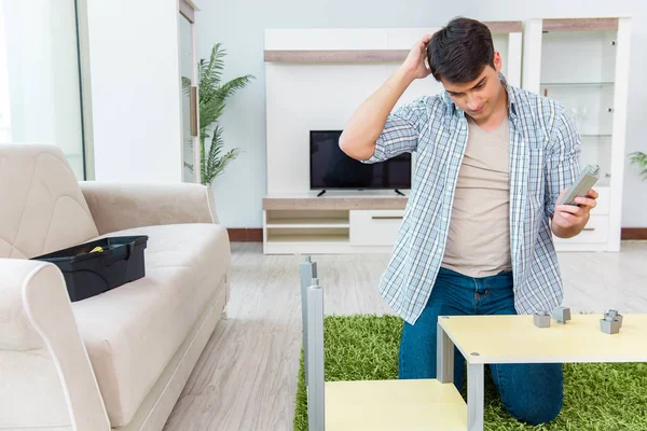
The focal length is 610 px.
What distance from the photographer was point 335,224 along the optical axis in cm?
457

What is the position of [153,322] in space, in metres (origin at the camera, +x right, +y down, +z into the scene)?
(-0.41, 0.26, 1.45)

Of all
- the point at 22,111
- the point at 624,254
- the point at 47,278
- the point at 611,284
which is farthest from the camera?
the point at 624,254

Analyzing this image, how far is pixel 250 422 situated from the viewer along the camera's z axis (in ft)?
5.75

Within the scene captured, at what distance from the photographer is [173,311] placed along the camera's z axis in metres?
1.63

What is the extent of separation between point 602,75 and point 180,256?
3923 millimetres

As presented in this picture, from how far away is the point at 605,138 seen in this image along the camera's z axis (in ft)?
15.1

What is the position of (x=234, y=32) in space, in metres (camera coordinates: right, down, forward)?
(-0.71, -1.46, 4.84)

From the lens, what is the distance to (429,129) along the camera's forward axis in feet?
5.43

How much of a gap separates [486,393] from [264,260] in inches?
103

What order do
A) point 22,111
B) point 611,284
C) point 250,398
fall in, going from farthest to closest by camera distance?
point 611,284 > point 22,111 > point 250,398

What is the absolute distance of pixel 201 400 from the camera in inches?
75.5

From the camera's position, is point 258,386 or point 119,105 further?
point 119,105

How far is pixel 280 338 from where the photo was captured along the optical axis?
2.54m

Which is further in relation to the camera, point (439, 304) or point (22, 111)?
point (22, 111)

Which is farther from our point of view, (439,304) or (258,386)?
(258,386)

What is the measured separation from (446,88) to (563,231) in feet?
1.57

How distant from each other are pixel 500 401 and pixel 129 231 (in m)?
1.52

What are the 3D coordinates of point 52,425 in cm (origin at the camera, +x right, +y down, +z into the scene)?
(-48, 37, 106)

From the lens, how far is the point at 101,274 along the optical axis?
1.54 metres

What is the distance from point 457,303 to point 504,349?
487 millimetres

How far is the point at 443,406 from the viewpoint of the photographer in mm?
1286

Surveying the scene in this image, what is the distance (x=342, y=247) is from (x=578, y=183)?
3238 mm
